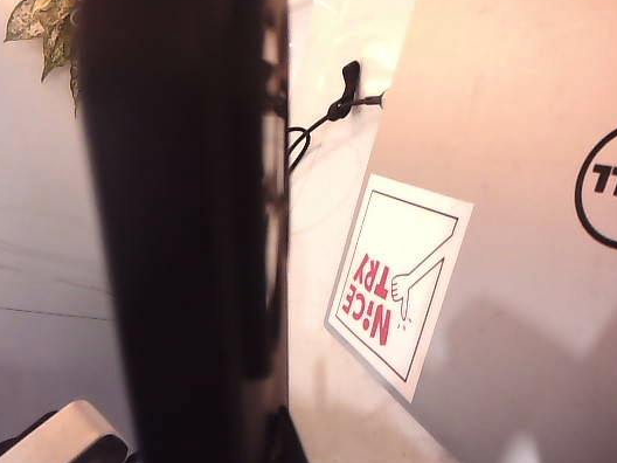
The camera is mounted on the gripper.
Of the pair the point at (x=541, y=92) and the point at (x=61, y=7), the one farther out is the point at (x=61, y=7).
Looking at the point at (x=11, y=361) and the point at (x=430, y=46), the one further back is the point at (x=11, y=361).
The real-world distance between the point at (x=341, y=102) and the point at (x=61, y=7) is approximately 76 cm.
The depth of the point at (x=505, y=69) is 22 cm.
The 3D distance between the point at (x=505, y=69) and the point at (x=11, y=361) comes to 88 cm.
The point at (x=450, y=219) and the point at (x=541, y=92) are 6 cm apart.
From the camera's viewpoint, the closer of the point at (x=341, y=102) and the point at (x=450, y=219) is the point at (x=450, y=219).
